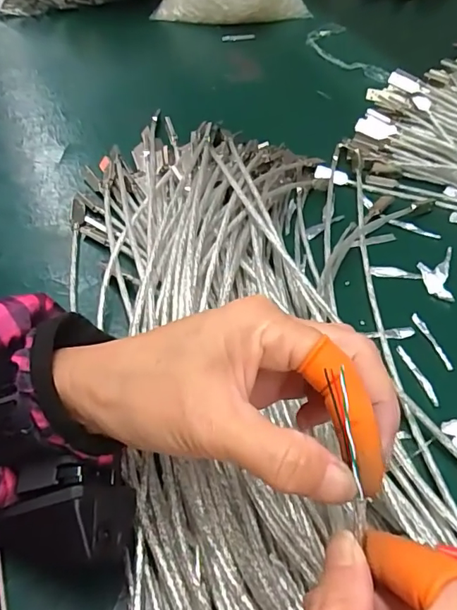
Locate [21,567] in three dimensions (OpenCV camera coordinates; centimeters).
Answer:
(-10.2, 12.8, 27.0)

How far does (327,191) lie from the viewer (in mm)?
444

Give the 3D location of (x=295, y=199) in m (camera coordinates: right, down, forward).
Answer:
(0.062, -0.098, 0.442)

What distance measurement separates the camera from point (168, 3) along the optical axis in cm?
67.4

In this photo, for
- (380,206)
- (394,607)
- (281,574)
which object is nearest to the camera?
(394,607)

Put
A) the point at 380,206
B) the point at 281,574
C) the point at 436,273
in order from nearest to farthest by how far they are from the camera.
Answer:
1. the point at 281,574
2. the point at 436,273
3. the point at 380,206

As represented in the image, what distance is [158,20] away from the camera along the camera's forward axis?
688mm

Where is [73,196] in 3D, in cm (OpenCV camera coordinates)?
(-13.8, -9.8, 43.3)

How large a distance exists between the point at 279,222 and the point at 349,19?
0.654 meters

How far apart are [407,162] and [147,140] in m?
0.259

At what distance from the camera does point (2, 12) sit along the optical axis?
26.18 inches

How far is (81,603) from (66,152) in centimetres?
38.1

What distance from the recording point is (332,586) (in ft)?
0.568

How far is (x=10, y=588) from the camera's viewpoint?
0.871ft

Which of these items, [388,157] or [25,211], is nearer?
[25,211]

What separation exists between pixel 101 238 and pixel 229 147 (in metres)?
0.147

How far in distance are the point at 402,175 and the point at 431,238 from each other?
0.084m

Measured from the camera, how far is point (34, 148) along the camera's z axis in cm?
48.5

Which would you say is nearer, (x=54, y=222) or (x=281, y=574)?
(x=281, y=574)

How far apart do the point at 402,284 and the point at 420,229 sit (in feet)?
0.227

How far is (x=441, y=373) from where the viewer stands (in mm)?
345

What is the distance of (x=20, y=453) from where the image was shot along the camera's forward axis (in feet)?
0.760

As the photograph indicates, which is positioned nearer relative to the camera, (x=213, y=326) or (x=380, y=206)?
(x=213, y=326)
